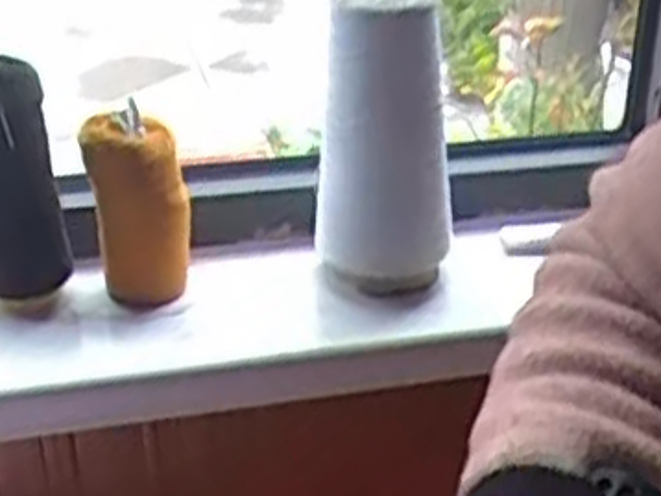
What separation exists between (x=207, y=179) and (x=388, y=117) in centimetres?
16.4

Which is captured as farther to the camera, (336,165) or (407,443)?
(407,443)

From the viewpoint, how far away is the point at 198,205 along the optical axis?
82.3 cm

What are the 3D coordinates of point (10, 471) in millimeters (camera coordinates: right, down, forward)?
(-191, 134, 726)

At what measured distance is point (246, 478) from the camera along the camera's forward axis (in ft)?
2.735

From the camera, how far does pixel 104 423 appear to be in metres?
0.728

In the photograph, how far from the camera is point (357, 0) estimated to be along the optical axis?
2.360ft

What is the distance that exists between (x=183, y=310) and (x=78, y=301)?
6.7cm

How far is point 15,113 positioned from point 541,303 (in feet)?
1.482

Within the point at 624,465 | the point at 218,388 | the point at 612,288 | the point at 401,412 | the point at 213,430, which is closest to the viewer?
the point at 624,465

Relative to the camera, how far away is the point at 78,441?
0.734m

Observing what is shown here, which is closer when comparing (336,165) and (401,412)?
(336,165)

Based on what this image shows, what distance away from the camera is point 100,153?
752mm

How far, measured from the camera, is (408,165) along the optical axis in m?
0.753

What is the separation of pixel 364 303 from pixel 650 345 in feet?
1.284

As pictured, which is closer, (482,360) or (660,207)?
(660,207)

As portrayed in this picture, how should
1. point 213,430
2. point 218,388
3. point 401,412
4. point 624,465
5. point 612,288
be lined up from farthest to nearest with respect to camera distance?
point 401,412 > point 213,430 > point 218,388 > point 612,288 > point 624,465

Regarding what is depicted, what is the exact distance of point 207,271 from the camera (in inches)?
31.67

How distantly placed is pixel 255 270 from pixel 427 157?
5.65 inches

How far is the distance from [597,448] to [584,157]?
58.2cm

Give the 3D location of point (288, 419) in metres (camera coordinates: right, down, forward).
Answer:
(-0.029, 0.119, 0.829)

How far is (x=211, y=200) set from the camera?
835 millimetres

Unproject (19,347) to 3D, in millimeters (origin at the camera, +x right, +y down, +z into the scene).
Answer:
(-191, 62, 749)
